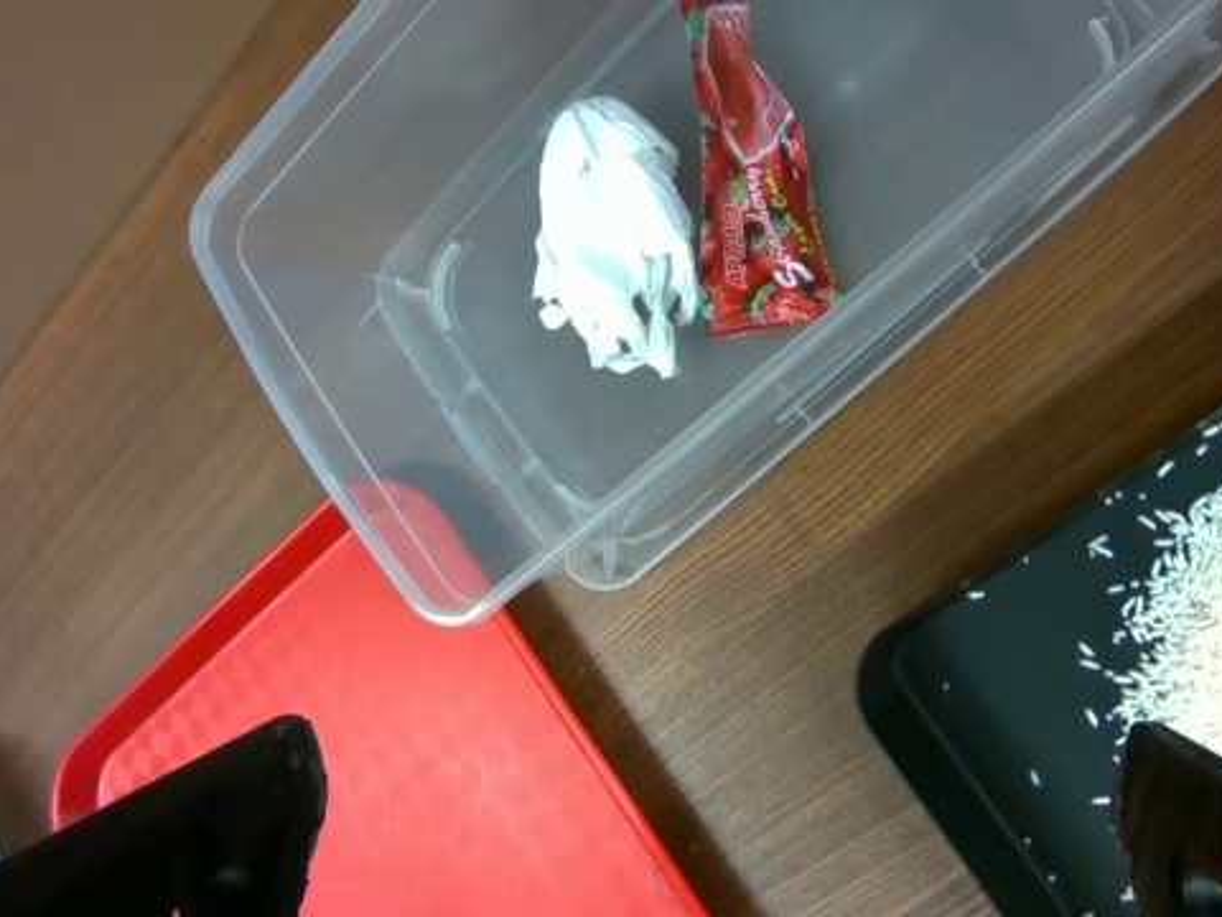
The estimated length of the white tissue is 101 mm.
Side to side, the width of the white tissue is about 60 mm.
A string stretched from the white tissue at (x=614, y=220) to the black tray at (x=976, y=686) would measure 222 mm.
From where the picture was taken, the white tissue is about 318 mm away.
